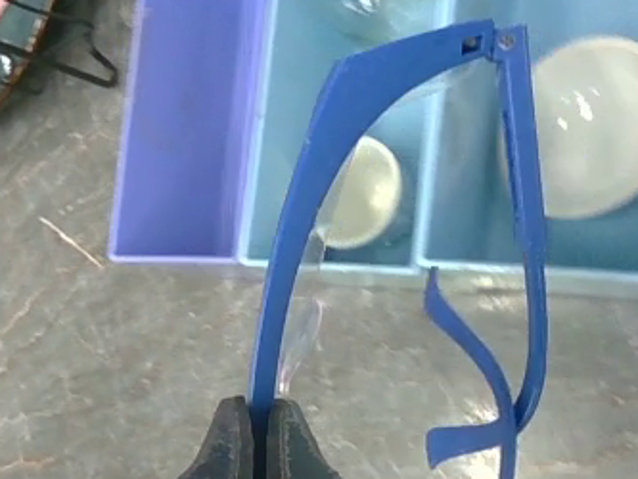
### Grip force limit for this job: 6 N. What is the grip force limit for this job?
The grip force limit is 6 N.

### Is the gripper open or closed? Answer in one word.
Closed

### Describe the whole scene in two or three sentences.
A blue plastic frame, like part of a pair of glasses, is in the foreground with a dark gripper at the bottom edge. Behind it, purple and light-blue compartments sit on a grey marbled surface, and pale round items lie in the blue ones. Some dark wire-like parts show in the top left corner.

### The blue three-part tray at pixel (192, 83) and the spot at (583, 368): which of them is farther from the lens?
I'd go with the blue three-part tray at pixel (192, 83).

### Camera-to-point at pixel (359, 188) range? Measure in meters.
Roughly 0.310 meters from the viewpoint.

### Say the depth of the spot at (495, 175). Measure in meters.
0.313 meters from the camera.

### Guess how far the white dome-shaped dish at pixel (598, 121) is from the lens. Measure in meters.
Around 0.278 meters.

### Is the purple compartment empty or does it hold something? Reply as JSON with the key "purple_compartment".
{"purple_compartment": "empty"}

